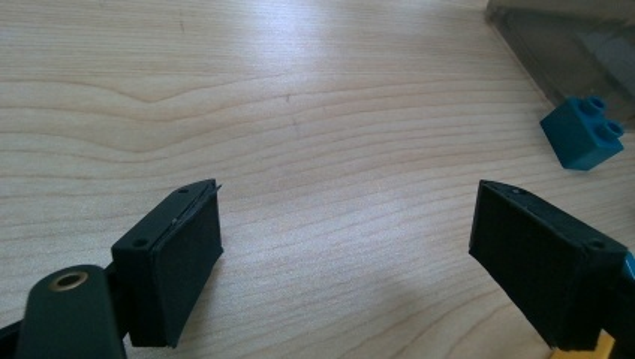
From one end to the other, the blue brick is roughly 0.034 m.
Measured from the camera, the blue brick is 0.154 m away.
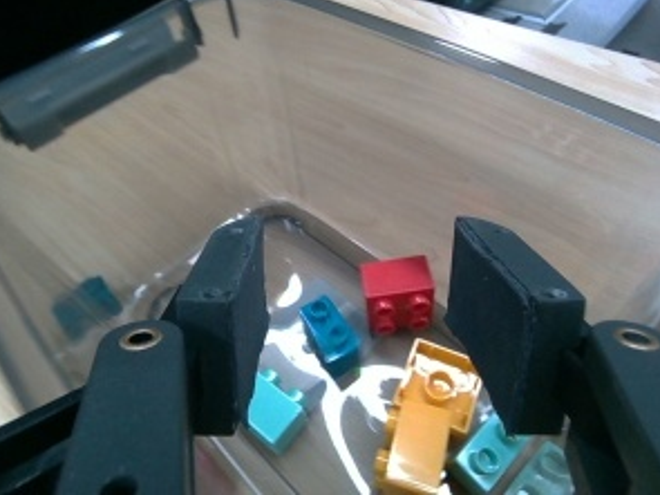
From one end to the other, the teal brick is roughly 0.035 m.
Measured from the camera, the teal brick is 0.219 m away.
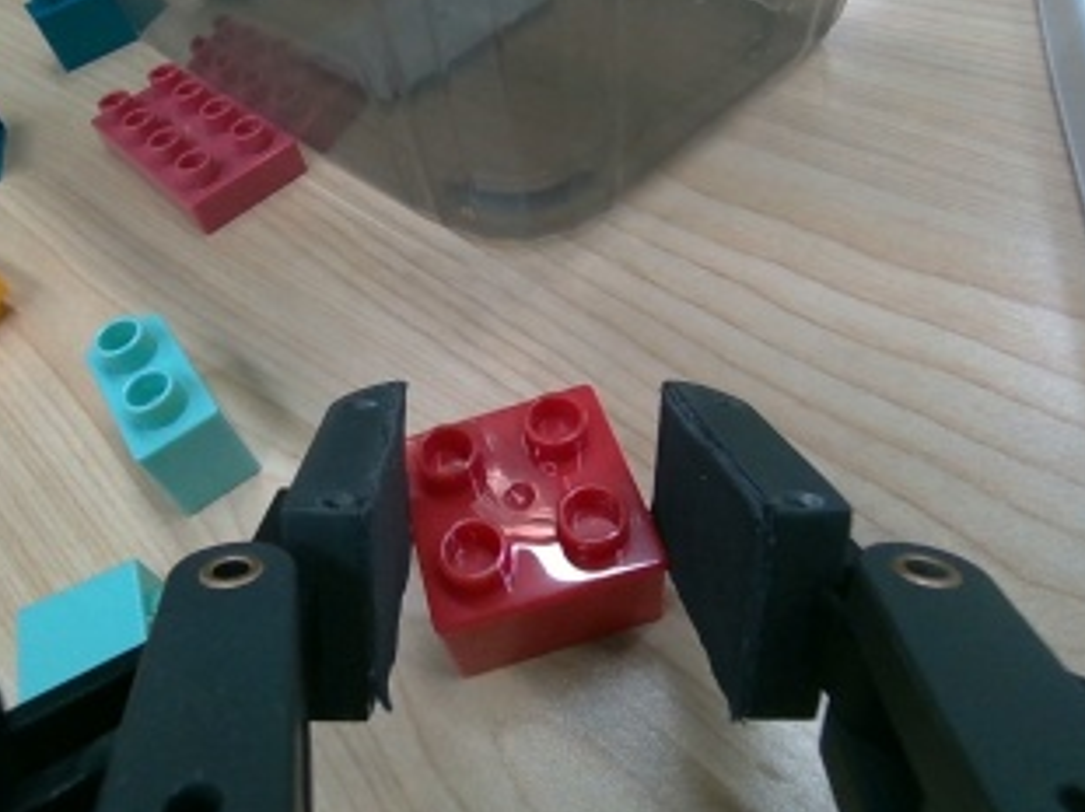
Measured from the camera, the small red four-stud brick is 0.094 m away.
